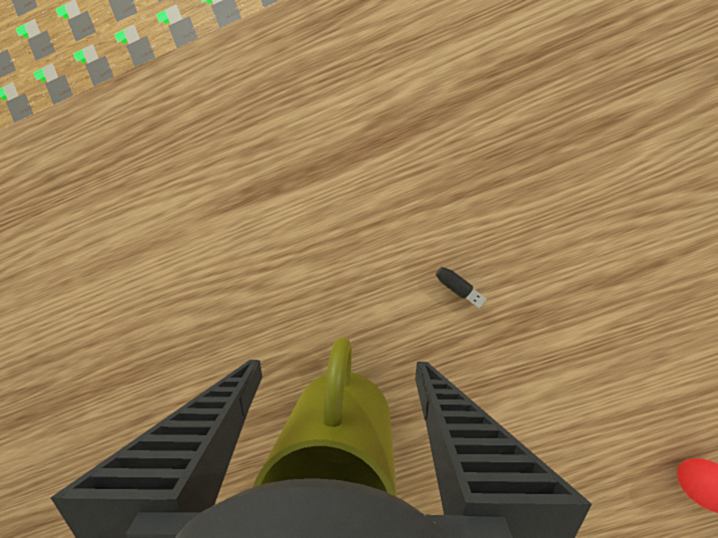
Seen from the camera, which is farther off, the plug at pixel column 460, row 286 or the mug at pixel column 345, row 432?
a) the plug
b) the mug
a) the plug
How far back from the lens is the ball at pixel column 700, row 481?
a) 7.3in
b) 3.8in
a) 7.3in
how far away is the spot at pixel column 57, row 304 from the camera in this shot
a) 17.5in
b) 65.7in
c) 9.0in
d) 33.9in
c) 9.0in
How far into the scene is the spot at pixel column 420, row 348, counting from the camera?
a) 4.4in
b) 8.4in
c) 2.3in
b) 8.4in
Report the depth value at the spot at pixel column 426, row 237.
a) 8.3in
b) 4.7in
a) 8.3in
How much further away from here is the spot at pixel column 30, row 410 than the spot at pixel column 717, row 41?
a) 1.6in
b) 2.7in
a) 1.6in
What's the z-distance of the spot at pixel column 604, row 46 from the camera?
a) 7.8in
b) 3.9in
a) 7.8in
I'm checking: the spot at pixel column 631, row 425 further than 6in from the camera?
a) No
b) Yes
b) Yes
